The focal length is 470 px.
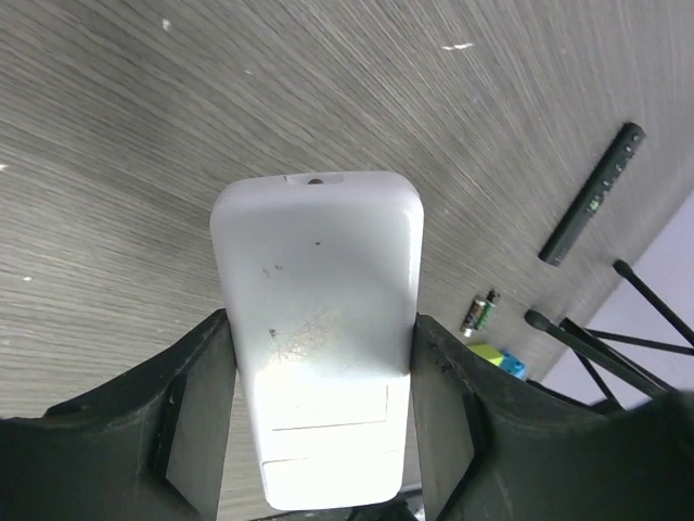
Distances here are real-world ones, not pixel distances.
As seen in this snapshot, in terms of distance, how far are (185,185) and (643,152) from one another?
1.708 feet

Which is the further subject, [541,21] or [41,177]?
[541,21]

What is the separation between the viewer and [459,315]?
0.44 meters

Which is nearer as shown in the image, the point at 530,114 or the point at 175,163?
the point at 175,163

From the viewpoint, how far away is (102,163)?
0.17 metres

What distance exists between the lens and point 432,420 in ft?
0.35

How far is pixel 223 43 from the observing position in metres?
0.17

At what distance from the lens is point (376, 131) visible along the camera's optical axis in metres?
0.25

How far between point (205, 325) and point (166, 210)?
8.9 cm

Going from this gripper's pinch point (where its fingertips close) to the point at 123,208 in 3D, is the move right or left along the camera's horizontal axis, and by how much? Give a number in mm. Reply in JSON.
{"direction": "left", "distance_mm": 81}

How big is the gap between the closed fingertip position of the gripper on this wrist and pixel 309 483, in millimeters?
64

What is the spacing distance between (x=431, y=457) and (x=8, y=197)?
6.23 inches

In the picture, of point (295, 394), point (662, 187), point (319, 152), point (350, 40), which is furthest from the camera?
point (662, 187)

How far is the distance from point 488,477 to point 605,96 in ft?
1.36

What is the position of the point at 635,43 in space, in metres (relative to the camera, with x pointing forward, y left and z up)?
(0.382, -0.232, 0.174)

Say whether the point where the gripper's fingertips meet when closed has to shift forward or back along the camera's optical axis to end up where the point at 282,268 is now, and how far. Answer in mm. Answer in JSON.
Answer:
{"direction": "back", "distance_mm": 29}

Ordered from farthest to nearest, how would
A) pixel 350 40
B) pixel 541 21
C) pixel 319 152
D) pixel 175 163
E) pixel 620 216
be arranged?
pixel 620 216
pixel 541 21
pixel 319 152
pixel 350 40
pixel 175 163

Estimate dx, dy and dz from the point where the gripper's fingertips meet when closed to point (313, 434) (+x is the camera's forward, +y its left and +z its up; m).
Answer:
(0.004, 0.002, -0.039)

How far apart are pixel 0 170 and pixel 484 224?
1.055ft

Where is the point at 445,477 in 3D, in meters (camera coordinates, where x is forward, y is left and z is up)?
(0.097, -0.020, -0.045)

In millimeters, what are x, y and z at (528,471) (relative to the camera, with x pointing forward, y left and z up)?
(58, -22, -26)

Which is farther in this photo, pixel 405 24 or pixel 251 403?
pixel 405 24

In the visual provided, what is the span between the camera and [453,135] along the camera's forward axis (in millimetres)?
294

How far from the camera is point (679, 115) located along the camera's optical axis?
0.53m

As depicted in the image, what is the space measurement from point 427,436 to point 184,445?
0.185ft

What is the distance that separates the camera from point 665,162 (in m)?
0.59

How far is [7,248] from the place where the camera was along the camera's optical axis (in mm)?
163
